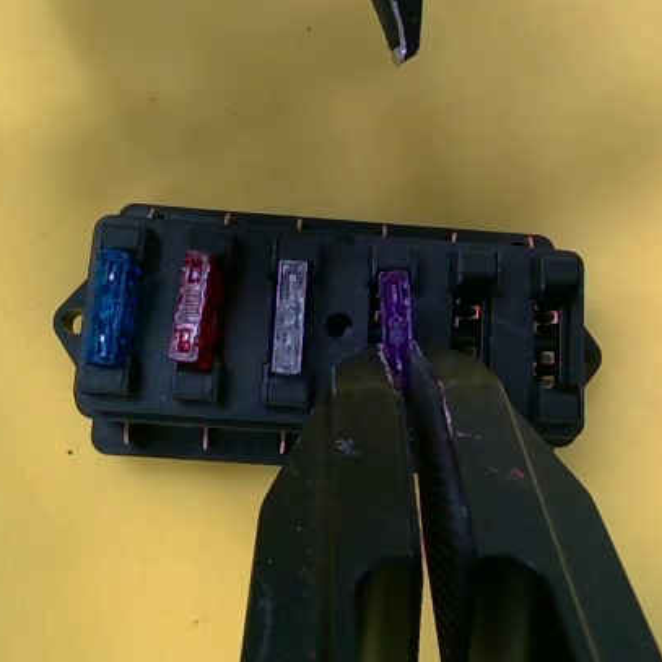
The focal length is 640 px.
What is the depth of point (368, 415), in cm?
7.4
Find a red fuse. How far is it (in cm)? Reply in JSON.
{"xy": [199, 319], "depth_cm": 11.0}
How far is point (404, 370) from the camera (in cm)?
9.8
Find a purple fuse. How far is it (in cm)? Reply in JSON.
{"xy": [394, 282], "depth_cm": 11.4}
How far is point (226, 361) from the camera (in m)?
0.12
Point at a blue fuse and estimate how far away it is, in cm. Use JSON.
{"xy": [111, 322], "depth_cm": 11.1}
